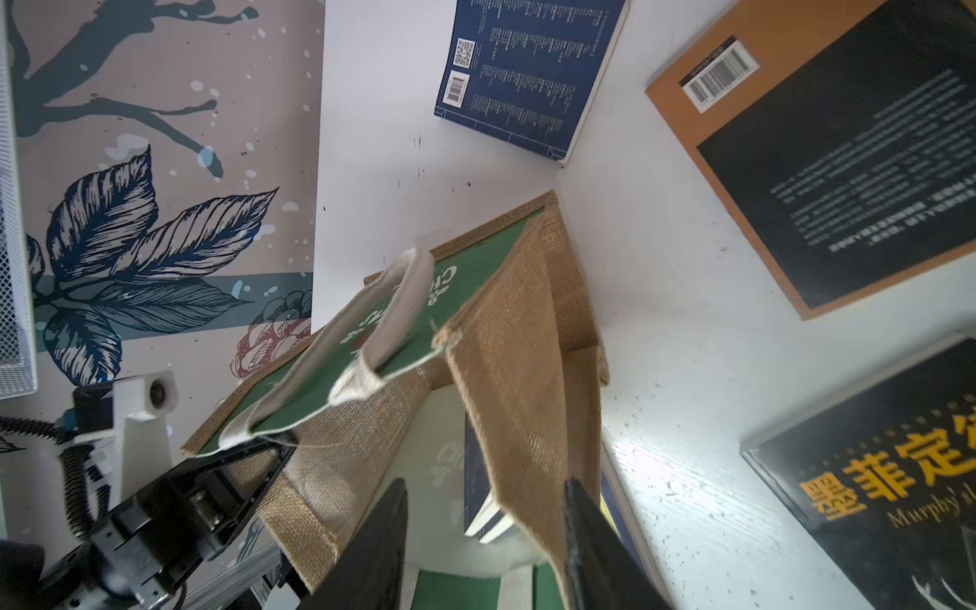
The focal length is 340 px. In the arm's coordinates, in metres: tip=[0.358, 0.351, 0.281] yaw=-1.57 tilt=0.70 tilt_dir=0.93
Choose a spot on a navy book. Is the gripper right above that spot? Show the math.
Navy book: at (530, 52)
Where the gripper would land: (650, 345)
Error right in the image ≈ -0.117 m
Error up in the image ≈ 0.269 m
Image right, in the arm's axes = (cos(yaw), sin(yaw)) = (cos(-1.57), sin(-1.57)) = (0.001, -1.000)
Image up, in the arm's axes = (-sin(yaw), cos(yaw)) = (1.000, 0.001)
Move = error right · image right + error up · image up = -0.117 · (0.001, -1.000) + 0.269 · (1.000, 0.001) = (0.269, 0.117) m
New position = tip + move = (0.358, 0.351) + (0.269, 0.117) = (0.627, 0.468) m
Distance to move = √(0.269² + 0.117²) = 0.293 m
Lined up (within 0.02 m)? 0.293 ≥ 0.02, so no
